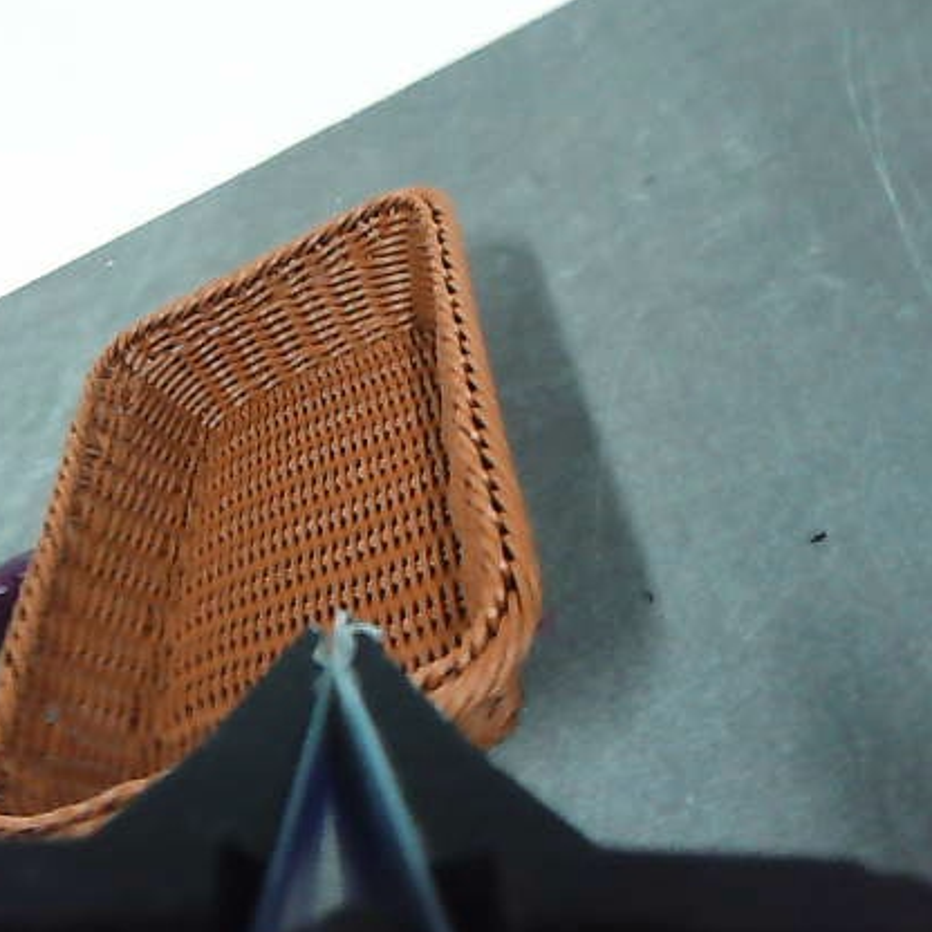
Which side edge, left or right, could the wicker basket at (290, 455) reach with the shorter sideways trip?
left

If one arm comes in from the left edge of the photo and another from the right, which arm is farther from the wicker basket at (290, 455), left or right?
right

